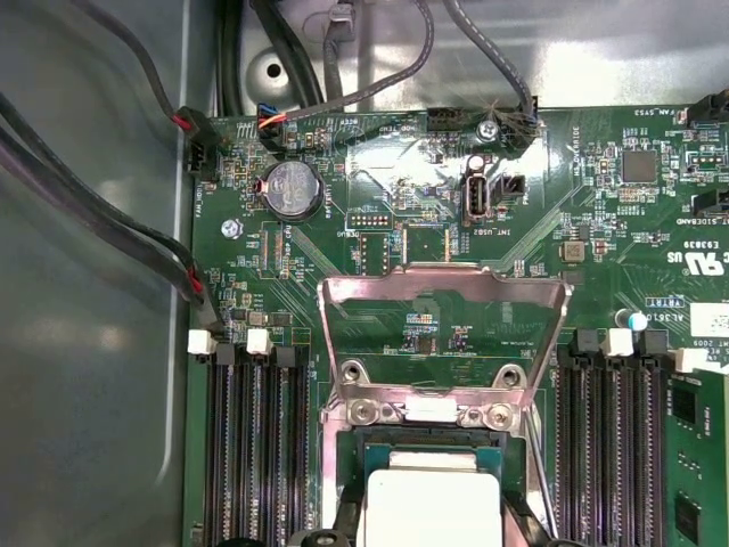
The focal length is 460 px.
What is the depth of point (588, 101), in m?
0.172
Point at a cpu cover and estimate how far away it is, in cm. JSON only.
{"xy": [433, 507], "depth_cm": 12.7}
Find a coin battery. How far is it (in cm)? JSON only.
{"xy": [289, 188], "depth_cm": 16.2}
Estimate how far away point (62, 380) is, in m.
0.112
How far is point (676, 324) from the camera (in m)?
0.152
